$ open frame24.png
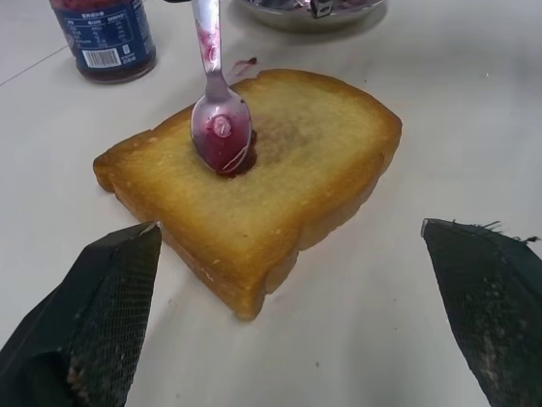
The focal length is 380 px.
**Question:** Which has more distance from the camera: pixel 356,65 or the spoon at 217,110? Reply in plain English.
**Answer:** Between the spoon at 217,110 and pixel 356,65, the object deeper in the scene is pixel 356,65.

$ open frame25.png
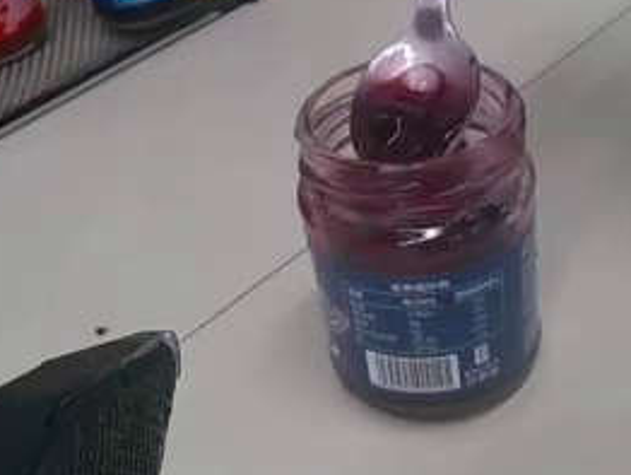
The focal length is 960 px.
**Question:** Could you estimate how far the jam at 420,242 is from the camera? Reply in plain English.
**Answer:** From where the picture was taken, the jam at 420,242 is about 20.9 cm away.

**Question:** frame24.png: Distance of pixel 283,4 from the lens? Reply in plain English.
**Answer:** Pixel 283,4 lies at roughly 33.1 cm from the camera.

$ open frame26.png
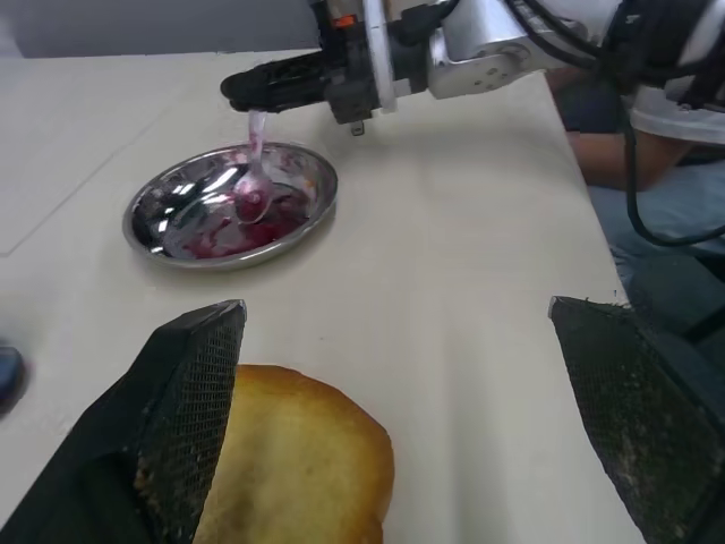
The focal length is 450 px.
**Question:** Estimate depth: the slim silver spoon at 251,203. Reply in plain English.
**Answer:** Looking through the camera, the slim silver spoon at 251,203 is about 30.9 cm away.

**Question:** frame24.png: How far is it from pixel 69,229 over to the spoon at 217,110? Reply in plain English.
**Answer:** From pixel 69,229 to the spoon at 217,110 it is 9.5 cm.

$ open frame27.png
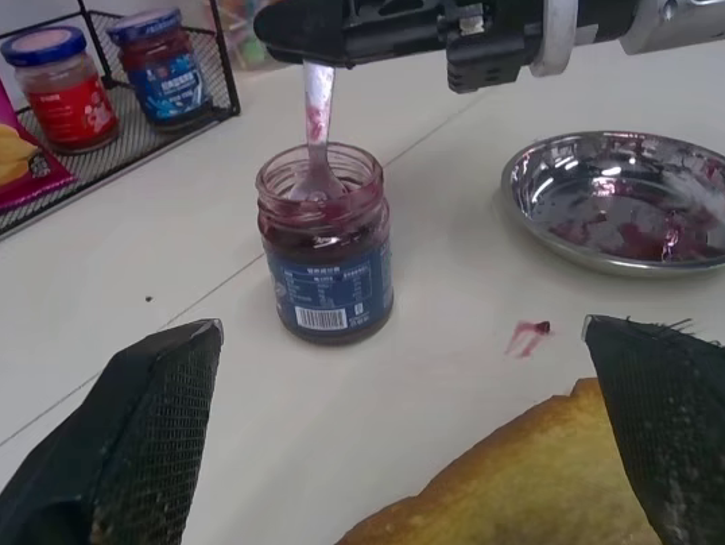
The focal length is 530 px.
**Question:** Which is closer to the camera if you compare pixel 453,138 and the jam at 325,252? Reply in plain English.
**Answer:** Checking pixel 453,138 against the jam at 325,252, the one with less depth is the jam at 325,252.

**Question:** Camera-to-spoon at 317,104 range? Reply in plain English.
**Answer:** The spoon at 317,104 lies at roughly 21.9 cm from the camera.

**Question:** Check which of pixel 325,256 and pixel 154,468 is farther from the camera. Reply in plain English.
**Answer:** Of the pair pixel 325,256 and pixel 154,468, the one farther out is pixel 325,256.

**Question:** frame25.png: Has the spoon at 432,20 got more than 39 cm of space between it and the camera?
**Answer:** No.

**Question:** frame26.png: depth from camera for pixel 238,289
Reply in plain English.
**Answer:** Pixel 238,289 lies at roughly 26.2 cm from the camera.

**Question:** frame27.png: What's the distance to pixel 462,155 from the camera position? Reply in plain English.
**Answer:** The distance between the lens and pixel 462,155 is 38.5 cm.

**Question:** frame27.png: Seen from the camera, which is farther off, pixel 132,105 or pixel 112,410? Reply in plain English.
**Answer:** When pixel 132,105 and pixel 112,410 are compared by camera distance, the farther is pixel 132,105.

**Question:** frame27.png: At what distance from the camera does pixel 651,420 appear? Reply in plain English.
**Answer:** From the look of it, pixel 651,420 is 7.5 cm from the camera.

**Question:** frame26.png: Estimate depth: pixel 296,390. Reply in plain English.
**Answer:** In camera coordinates, pixel 296,390 has a depth of 18.1 cm.

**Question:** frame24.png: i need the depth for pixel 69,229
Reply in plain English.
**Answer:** The depth of pixel 69,229 is 18.6 cm.

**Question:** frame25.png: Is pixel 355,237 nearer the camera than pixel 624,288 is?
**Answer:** Yes.

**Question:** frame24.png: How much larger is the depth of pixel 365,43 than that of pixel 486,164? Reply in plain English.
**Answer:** Relative to the camera, pixel 365,43 is deeper than pixel 486,164 by 9.0 cm.

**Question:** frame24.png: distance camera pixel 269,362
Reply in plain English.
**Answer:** Seen from the camera, pixel 269,362 lies at a depth of 14.2 cm.

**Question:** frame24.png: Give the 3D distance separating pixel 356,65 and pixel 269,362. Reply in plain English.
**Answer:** distance from pixel 356,65 to pixel 269,362 is roughly 21.5 cm

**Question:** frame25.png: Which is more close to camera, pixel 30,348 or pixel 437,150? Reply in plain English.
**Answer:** When pixel 30,348 and pixel 437,150 are compared by distance to the camera, the closer is pixel 437,150.

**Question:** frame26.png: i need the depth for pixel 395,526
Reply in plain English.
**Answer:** Along the camera's viewing axis, pixel 395,526 is 16.3 cm out.

